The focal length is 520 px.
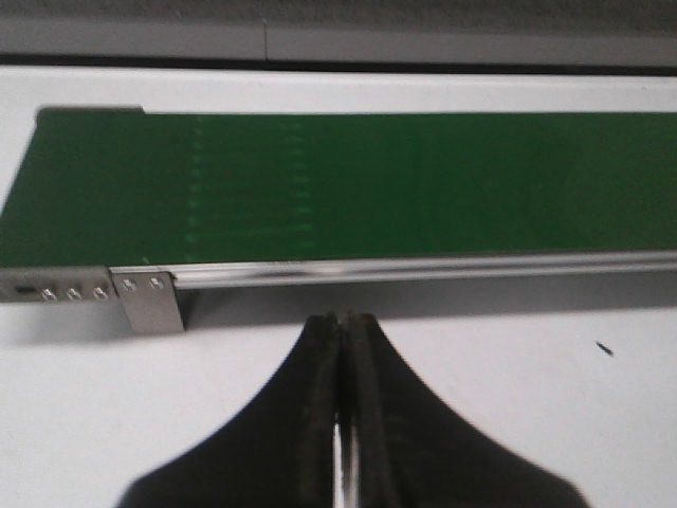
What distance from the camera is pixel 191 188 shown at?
359 mm

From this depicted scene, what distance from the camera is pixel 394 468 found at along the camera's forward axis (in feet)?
0.21

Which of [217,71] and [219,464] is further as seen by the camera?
[217,71]

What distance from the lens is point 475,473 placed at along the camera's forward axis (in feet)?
0.20

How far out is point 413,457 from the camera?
0.07 m

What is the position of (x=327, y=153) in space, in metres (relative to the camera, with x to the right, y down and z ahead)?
(-0.009, -0.058, 0.394)

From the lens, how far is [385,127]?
16.53 inches

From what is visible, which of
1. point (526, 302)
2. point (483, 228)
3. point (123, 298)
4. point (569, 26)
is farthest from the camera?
point (569, 26)

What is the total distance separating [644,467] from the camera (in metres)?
0.33

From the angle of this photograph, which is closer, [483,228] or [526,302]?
[483,228]

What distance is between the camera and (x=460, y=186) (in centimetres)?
38.0

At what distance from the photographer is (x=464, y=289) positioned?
1.337 ft

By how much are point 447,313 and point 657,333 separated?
157mm

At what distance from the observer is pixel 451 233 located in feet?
1.14

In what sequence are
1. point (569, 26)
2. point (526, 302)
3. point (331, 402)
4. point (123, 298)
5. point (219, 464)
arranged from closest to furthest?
point (219, 464) → point (331, 402) → point (123, 298) → point (526, 302) → point (569, 26)

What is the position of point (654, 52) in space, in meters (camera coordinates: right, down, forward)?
(0.373, -0.211, 0.619)

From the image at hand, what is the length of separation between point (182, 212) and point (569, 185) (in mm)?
280

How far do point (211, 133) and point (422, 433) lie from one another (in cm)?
36.1

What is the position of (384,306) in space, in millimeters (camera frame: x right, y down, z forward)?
(34, 57, 390)

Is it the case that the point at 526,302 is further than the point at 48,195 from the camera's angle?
Yes

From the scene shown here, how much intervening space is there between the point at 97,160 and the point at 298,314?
181mm

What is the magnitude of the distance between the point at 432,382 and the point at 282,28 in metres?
0.40

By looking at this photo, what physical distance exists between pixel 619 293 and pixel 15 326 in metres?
0.45
